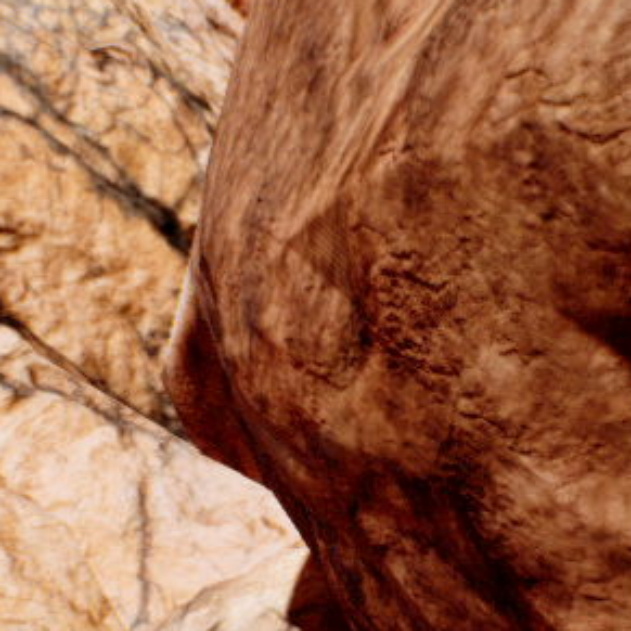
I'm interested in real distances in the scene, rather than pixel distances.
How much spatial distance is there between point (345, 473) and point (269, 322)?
0.89m

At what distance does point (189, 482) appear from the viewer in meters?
20.0

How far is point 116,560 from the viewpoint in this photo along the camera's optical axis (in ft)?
59.4

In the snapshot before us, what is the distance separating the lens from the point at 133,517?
18671mm

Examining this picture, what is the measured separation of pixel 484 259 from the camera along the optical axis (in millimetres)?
2426

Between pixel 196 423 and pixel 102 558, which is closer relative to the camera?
pixel 196 423

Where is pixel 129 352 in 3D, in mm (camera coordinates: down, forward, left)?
(1435, 24489, 5871)

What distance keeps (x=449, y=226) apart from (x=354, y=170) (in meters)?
0.52

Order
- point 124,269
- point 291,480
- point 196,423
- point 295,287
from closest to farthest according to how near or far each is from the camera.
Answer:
point 295,287
point 291,480
point 196,423
point 124,269

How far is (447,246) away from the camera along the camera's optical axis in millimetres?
2533

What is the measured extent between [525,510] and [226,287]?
2415 mm

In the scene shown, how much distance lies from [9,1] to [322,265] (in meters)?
28.7

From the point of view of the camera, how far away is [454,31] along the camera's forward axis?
271cm

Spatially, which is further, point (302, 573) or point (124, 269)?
point (124, 269)

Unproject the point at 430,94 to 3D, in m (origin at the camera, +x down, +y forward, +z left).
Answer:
(-0.78, 2.65, -0.44)

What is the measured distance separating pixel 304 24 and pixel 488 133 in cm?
212

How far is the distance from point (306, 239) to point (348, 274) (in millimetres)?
374

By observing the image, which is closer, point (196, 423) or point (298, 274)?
point (298, 274)

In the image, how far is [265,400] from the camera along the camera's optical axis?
4.12 m

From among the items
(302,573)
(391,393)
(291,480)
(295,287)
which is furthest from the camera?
(302,573)

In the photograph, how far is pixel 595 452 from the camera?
7.28 feet

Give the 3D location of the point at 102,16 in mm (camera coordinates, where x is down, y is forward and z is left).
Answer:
(-10381, 29500, 7205)

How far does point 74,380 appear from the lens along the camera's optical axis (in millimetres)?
21155
